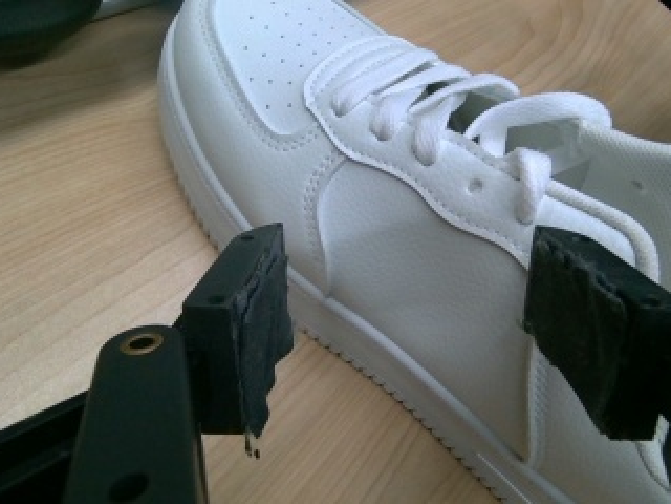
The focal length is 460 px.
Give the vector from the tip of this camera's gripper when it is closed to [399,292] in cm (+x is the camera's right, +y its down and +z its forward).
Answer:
(0.3, 1.1, 3.0)

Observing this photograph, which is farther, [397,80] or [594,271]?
[397,80]

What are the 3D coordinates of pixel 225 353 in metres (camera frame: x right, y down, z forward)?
(-0.017, 0.016, 0.073)

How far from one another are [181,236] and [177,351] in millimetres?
119

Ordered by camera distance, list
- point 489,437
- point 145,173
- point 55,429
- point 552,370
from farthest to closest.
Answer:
point 145,173 > point 489,437 > point 552,370 > point 55,429

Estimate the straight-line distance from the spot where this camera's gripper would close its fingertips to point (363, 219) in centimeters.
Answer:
3.1

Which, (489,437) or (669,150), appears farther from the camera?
(489,437)

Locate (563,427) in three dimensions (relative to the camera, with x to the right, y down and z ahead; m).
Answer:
(0.057, 0.044, 0.110)

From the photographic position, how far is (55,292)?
0.522 feet

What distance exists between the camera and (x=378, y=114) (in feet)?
0.443

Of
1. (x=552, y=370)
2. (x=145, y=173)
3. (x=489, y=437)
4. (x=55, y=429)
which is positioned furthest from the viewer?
(x=145, y=173)

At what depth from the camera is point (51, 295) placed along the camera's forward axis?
6.23 inches

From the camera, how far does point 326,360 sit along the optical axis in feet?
0.573

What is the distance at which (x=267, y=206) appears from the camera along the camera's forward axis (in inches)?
5.97

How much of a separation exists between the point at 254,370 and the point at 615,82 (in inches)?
14.46

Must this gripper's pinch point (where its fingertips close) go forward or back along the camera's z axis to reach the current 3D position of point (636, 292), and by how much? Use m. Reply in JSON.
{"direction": "back", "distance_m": 0.042}

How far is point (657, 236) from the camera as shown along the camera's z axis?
0.132m

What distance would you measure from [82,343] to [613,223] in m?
0.159

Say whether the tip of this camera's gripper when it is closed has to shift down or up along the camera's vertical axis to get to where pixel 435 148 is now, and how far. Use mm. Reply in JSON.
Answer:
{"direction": "up", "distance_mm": 31}

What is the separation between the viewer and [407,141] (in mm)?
131

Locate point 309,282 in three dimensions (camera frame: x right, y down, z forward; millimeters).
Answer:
(-8, 10, 153)

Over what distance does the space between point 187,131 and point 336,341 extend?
94 mm

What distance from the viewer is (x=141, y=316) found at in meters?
0.163

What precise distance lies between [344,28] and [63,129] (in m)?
0.117

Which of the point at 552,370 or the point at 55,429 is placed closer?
the point at 55,429

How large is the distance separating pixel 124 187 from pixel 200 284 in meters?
0.123

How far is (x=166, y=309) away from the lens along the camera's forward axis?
16.7 centimetres
